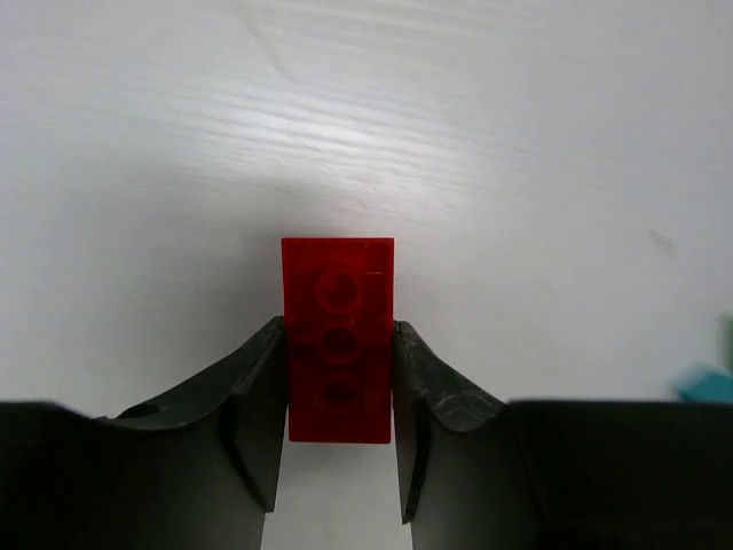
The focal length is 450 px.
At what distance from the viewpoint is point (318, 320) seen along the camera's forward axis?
0.13m

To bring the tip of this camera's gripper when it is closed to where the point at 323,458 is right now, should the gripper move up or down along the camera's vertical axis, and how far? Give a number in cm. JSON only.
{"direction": "down", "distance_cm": 5.6}

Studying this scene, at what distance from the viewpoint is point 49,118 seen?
148 mm

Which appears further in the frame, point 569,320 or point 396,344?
point 569,320

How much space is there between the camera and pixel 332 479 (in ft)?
0.61

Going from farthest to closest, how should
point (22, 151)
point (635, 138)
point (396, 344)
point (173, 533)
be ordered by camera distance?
point (635, 138)
point (22, 151)
point (396, 344)
point (173, 533)

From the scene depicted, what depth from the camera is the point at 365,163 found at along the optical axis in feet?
0.54

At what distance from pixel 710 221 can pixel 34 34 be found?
0.26m

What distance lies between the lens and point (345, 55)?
0.16 metres

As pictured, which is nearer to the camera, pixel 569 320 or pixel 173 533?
pixel 173 533

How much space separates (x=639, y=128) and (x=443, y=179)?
0.08m

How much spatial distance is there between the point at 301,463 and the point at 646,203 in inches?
6.88

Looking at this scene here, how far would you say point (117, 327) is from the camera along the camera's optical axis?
163 millimetres

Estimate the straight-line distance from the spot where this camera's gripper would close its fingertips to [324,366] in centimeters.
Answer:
1.9

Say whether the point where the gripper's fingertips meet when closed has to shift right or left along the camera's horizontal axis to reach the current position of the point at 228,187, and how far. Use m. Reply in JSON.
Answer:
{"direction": "left", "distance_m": 0.040}

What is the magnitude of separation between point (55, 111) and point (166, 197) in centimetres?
4.4

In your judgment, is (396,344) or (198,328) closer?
(396,344)

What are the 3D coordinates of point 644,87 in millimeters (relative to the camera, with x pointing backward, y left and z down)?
(-171, -110, -74)

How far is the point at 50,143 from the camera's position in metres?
0.15

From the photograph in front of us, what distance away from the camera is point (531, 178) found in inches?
6.78

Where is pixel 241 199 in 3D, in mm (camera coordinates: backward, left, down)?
(-160, 42, -28)

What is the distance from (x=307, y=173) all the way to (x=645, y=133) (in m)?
0.13

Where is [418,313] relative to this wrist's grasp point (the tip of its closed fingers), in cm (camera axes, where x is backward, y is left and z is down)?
(-2.7, -2.9, -0.3)

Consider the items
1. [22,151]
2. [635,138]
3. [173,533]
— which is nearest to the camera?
[173,533]

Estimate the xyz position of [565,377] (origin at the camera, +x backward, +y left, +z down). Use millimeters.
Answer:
(-190, -88, 42)

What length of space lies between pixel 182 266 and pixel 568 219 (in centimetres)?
14.9

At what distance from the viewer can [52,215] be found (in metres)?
0.15
